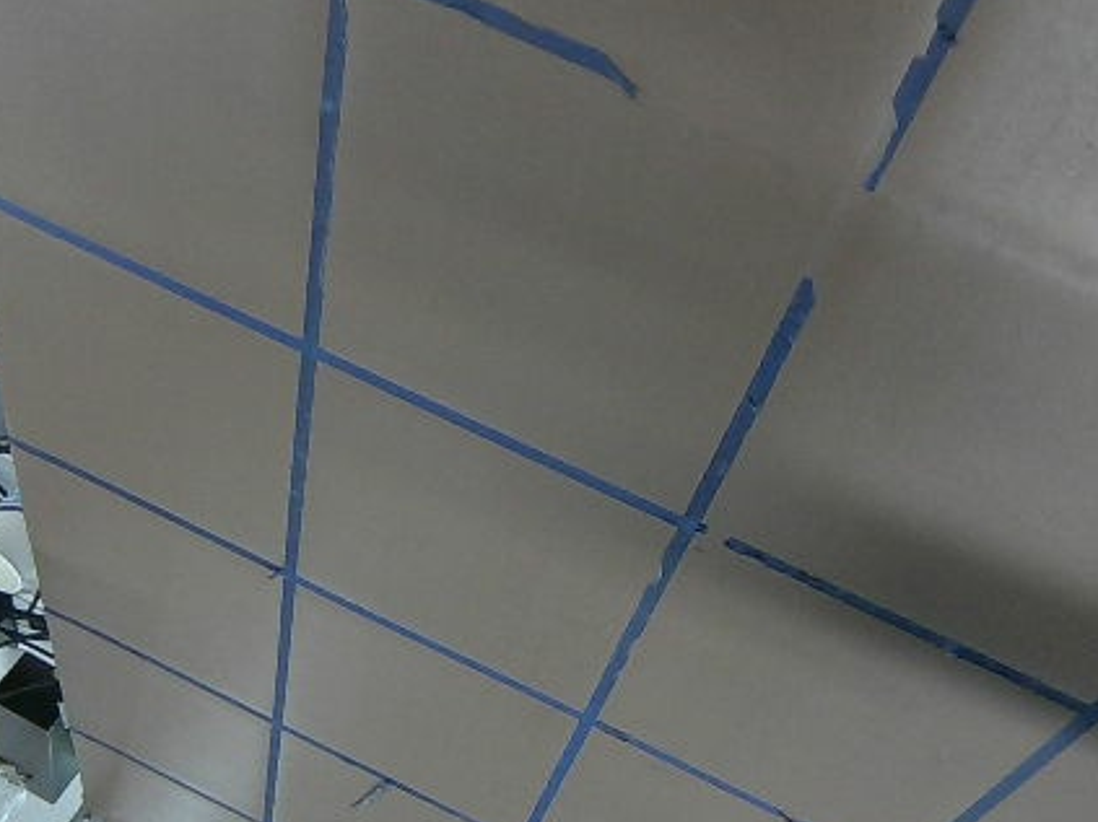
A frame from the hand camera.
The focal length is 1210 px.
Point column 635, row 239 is 0.00m above the tabletop.
